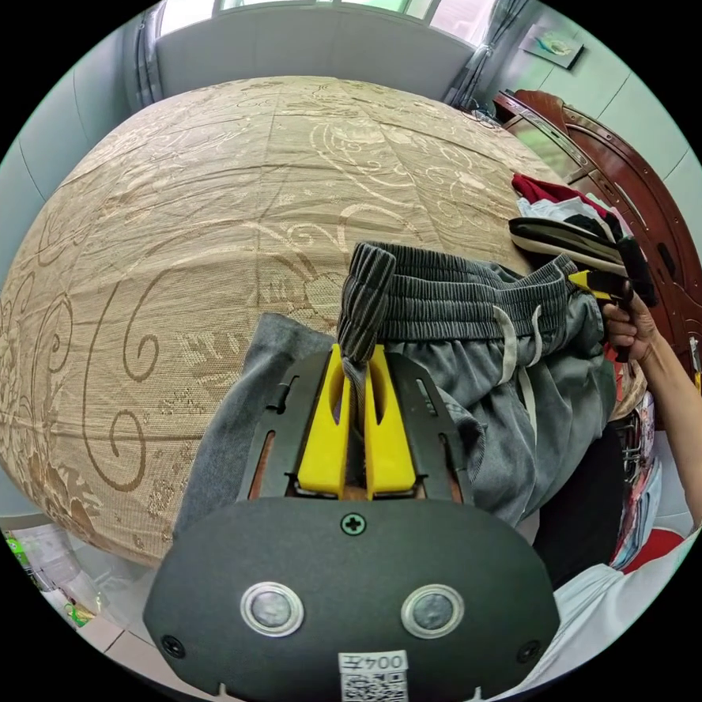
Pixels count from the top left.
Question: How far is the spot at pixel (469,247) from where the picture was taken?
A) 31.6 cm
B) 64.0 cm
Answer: A

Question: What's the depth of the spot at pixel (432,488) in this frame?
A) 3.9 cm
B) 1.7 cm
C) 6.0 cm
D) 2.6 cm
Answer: C

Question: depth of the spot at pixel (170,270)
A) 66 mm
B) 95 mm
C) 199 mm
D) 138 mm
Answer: C

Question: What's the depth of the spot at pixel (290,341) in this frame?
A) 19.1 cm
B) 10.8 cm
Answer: A

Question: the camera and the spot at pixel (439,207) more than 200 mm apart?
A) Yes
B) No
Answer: A

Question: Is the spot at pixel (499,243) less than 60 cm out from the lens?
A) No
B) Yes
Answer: B

